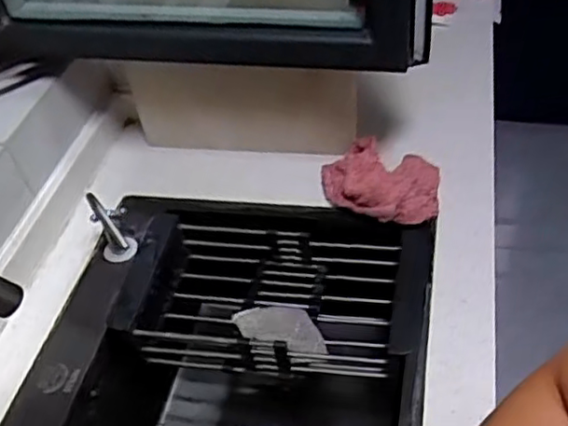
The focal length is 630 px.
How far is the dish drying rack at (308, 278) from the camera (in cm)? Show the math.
Endpoints: (149, 293), (424, 304)
Physical size: about 35.1 cm
Size in the image = sqrt((424 - 149)^2 + (304 - 293)^2) = 275 px
Depth = focal length * physical size / size in the image = 630 * 35.1 / 275 = 80.4 cm
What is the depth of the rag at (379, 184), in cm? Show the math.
Endpoints: (322, 166), (439, 204)
Physical size: about 15.8 cm
Size in the image = sqrt((439 - 322)^2 + (204 - 166)^2) = 123 px
Depth = focal length * physical size / size in the image = 630 * 15.8 / 123 = 80.9 cm
